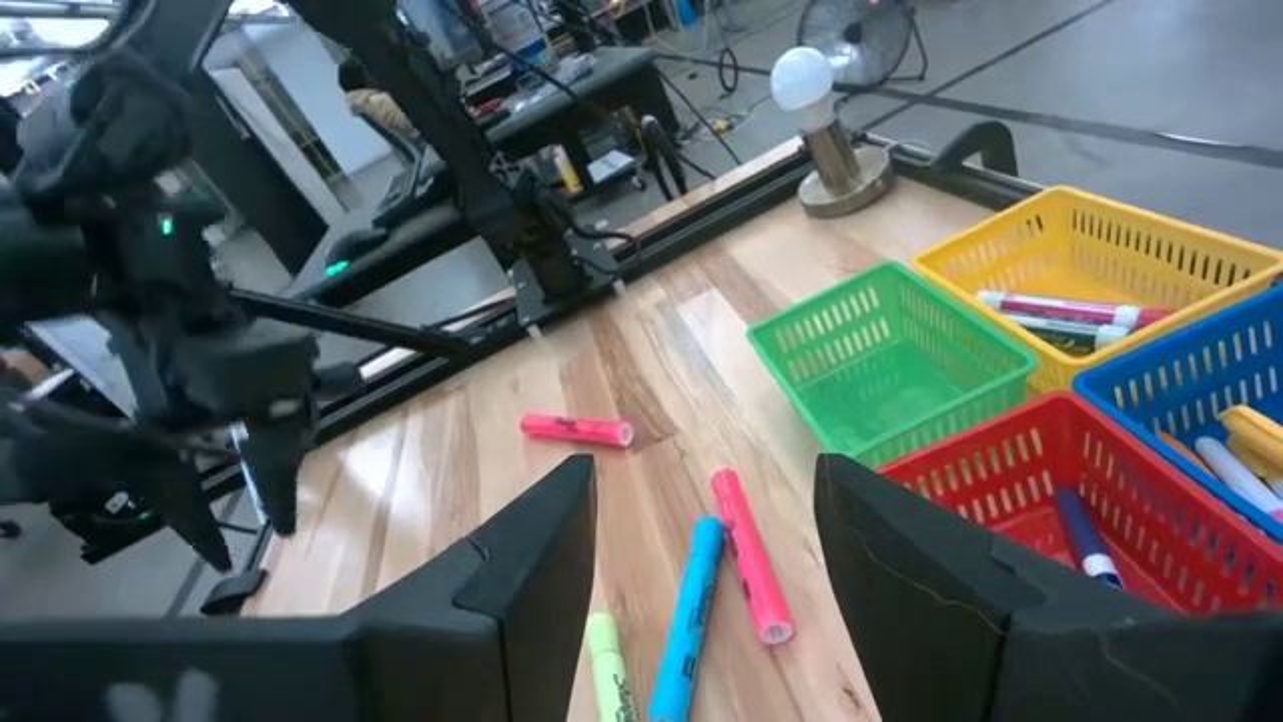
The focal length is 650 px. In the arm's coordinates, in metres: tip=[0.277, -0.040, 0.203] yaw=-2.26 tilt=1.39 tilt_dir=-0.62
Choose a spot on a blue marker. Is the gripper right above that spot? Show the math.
Blue marker: at (674, 682)
Spot straight below the gripper: below the image
Error right in the image ≈ -0.078 m
Error up in the image ≈ 0.101 m
Image right, in the arm's axes = (cos(yaw), sin(yaw)) = (cos(-2.26), sin(-2.26)) = (-0.636, -0.772)
Image up, in the arm's axes = (-sin(yaw), cos(yaw)) = (0.772, -0.636)
Move = error right × image right + error up × image up = -0.078 × (-0.636, -0.772) + 0.101 × (0.772, -0.636) = (0.128, -0.004) m
Target = tip + move = (0.277, -0.040) + (0.128, -0.004) = (0.405, -0.044) m
Distance to move = √(0.128² + (-0.004)²) = 0.128 m
Lined up (within 0.02 m)? 0.128 ≥ 0.02, so no
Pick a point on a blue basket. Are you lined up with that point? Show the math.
Blue basket: at (1209, 368)
Spot straight below the gripper: below the image
Error right in the image ≈ 0.202 m
Error up in the image ≈ 0.169 m
Image right, in the arm's axes = (cos(yaw), sin(yaw)) = (cos(-2.26), sin(-2.26)) = (-0.636, -0.772)
Image up, in the arm's axes = (-sin(yaw), cos(yaw)) = (0.772, -0.636)
Move = error right × image right + error up × image up = 0.202 × (-0.636, -0.772) + 0.169 × (0.772, -0.636) = (0.002, -0.263) m
Target = tip + move = (0.277, -0.040) + (0.002, -0.263) = (0.279, -0.303) m
Distance to move = √(0.002² + (-0.263)²) = 0.263 m
Lined up (within 0.02 m)? 0.263 ≥ 0.02, so no
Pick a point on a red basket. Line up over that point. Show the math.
Red basket: at (1195, 560)
Spot straight below the gripper: below the image
Error right in the image ≈ 0.142 m
Error up in the image ≈ 0.087 m
Image right, in the arm's axes = (cos(yaw), sin(yaw)) = (cos(-2.26), sin(-2.26)) = (-0.636, -0.772)
Image up, in the arm's axes = (-sin(yaw), cos(yaw)) = (0.772, -0.636)
Move = error right × image right + error up × image up = 0.142 × (-0.636, -0.772) + 0.087 × (0.772, -0.636) = (-0.023, -0.165) m
Target = tip + move = (0.277, -0.040) + (-0.023, -0.165) = (0.254, -0.205) m
Distance to move = √((-0.023)² + (-0.165)²) = 0.167 m
Lined up to begin with (within 0.02 m)? 0.167 ≥ 0.02, so no
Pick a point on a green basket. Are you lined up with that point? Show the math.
Green basket: at (897, 370)
Spot straight below the gripper: below the image
Error right in the image ≈ 0.090 m
Error up in the image ≈ 0.289 m
Image right, in the arm's axes = (cos(yaw), sin(yaw)) = (cos(-2.26), sin(-2.26)) = (-0.636, -0.772)
Image up, in the arm's axes = (-sin(yaw), cos(yaw)) = (0.772, -0.636)
Move = error right × image right + error up × image up = 0.090 × (-0.636, -0.772) + 0.289 × (0.772, -0.636) = (0.166, -0.253) m
Target = tip + move = (0.277, -0.040) + (0.166, -0.253) = (0.443, -0.293) m
Distance to move = √(0.166² + (-0.253)²) = 0.303 m
Lined up (within 0.02 m)? 0.303 ≥ 0.02, so no
